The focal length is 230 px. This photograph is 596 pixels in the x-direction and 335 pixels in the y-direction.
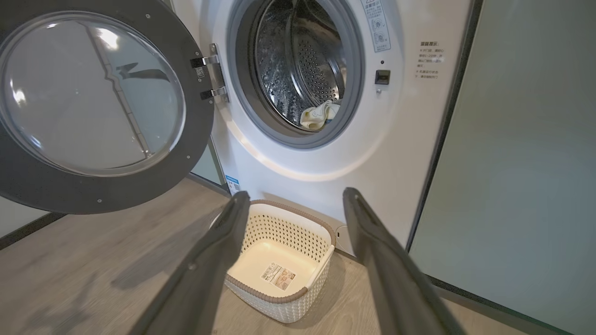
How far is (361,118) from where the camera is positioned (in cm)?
40.6

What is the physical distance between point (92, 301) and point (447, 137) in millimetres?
923

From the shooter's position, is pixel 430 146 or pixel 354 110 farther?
pixel 354 110

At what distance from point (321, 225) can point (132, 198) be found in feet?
1.437

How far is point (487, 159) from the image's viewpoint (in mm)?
311

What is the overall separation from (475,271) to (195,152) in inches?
25.76

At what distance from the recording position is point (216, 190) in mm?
984

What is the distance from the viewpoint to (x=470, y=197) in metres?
0.349

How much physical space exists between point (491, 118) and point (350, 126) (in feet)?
0.688

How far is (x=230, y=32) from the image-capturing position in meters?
0.473

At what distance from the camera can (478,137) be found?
0.993 feet

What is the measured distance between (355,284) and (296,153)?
0.363 meters

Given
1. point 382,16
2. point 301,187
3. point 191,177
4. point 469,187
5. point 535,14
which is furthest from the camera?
point 191,177

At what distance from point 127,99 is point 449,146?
22.94 inches

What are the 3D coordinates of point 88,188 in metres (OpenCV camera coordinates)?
(-0.399, 0.041, 0.423)

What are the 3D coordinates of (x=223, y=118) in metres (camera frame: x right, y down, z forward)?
(-0.196, -0.135, 0.622)

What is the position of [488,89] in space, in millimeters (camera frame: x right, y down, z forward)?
(243, -98, 271)

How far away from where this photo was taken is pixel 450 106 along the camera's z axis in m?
0.305

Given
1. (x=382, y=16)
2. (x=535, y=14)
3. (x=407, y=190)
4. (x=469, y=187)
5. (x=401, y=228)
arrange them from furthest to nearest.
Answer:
(x=401, y=228) > (x=407, y=190) > (x=469, y=187) > (x=382, y=16) > (x=535, y=14)

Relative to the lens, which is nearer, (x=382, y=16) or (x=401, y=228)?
(x=382, y=16)

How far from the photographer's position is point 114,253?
74.0 cm

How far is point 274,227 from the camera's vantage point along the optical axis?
2.195 ft

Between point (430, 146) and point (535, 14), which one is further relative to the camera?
point (430, 146)
